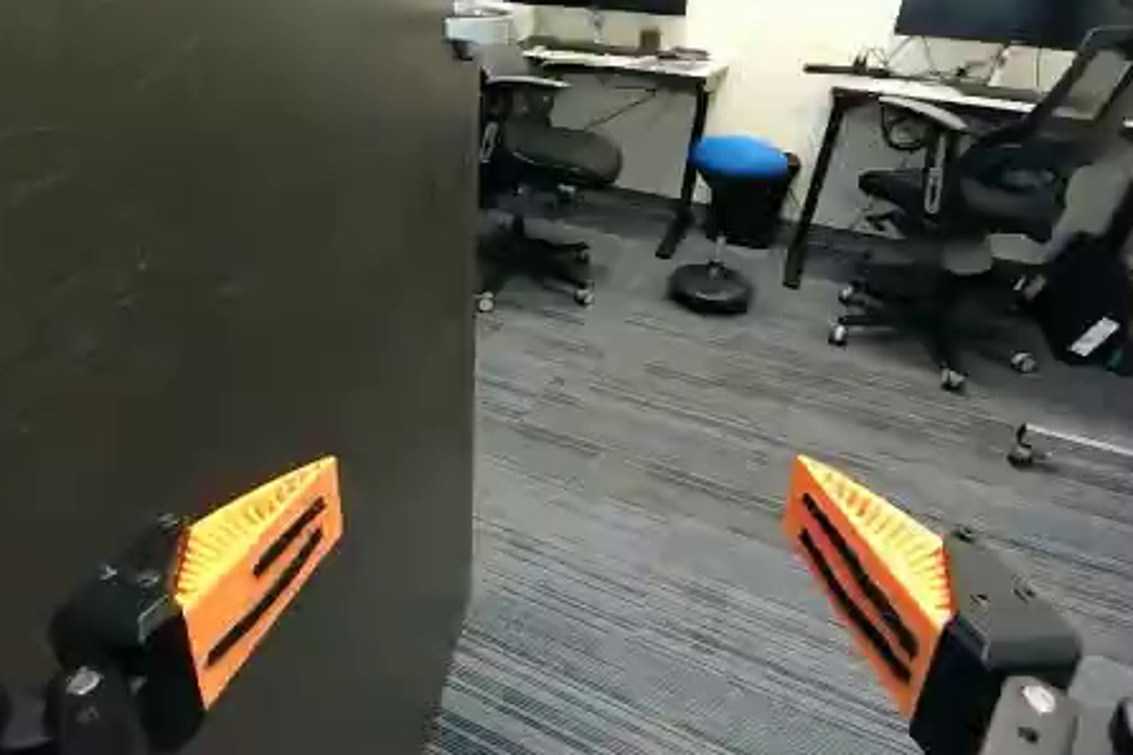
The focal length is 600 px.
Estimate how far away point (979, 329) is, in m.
2.299
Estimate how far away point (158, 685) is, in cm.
11.2
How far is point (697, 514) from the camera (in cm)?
139.7
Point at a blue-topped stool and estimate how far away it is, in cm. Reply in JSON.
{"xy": [745, 171], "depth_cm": 195.1}
